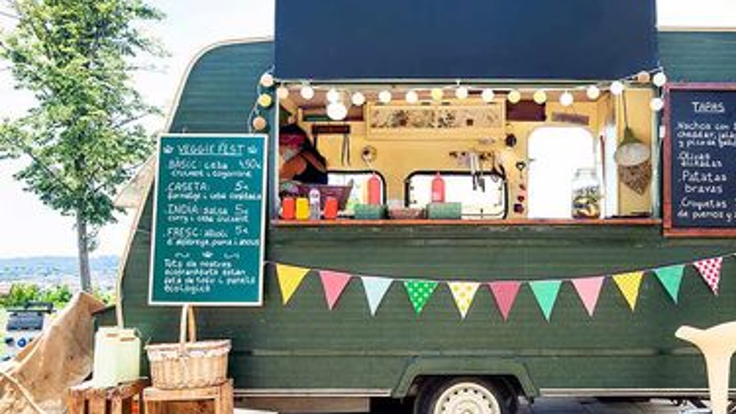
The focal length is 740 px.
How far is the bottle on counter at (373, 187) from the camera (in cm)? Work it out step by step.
Endpoints: (374, 173), (374, 204)
Real span ≈ 31.6 cm
Apparent span = 204 − 173 = 31 px
Depth = focal length × real span / apparent span = 740 × 31.6 / 31 = 754.3 cm
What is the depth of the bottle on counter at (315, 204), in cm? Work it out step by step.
Endpoints: (313, 188), (316, 219)
Real span ≈ 23.3 cm
Apparent span = √((316 − 313)² + (219 − 188)²) = 31 px
Depth = focal length × real span / apparent span = 740 × 23.3 / 31 = 556.2 cm
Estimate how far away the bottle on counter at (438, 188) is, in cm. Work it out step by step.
Endpoints: (437, 173), (437, 203)
Real span ≈ 27.9 cm
Apparent span = 203 − 173 = 30 px
Depth = focal length × real span / apparent span = 740 × 27.9 / 30 = 688.2 cm
